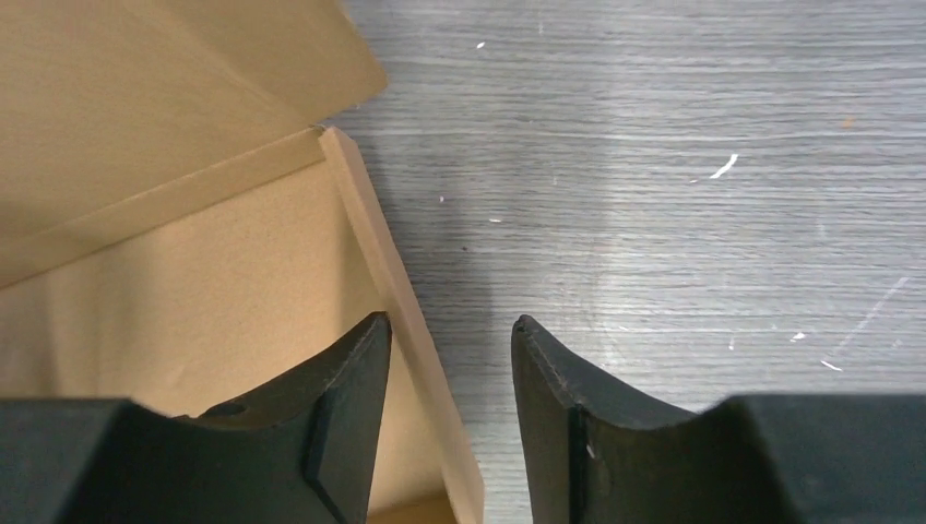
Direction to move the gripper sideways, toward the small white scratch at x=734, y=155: right.
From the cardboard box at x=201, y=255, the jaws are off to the right as seen in the photo.
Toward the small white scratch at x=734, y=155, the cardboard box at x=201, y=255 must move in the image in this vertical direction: up.
